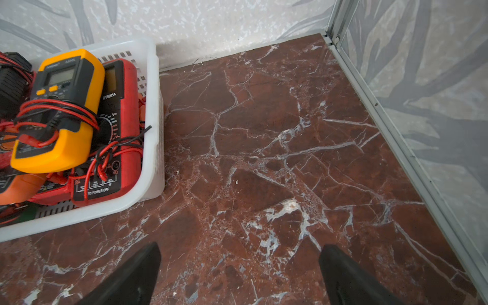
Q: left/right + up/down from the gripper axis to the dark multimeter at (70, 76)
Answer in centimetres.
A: The gripper should go 20.3 cm to the left and 7.3 cm up.
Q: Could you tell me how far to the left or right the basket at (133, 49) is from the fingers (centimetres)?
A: Close to 17.8 cm to the left.
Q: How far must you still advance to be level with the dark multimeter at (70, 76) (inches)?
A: Roughly 6.2 in ahead of the tips.
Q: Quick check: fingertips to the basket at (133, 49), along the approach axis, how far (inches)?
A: Looks like 10.4 in.
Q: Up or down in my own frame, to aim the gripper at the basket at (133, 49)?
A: For pointing at the basket at (133, 49), the required vertical shift in the end effector's frame is up.
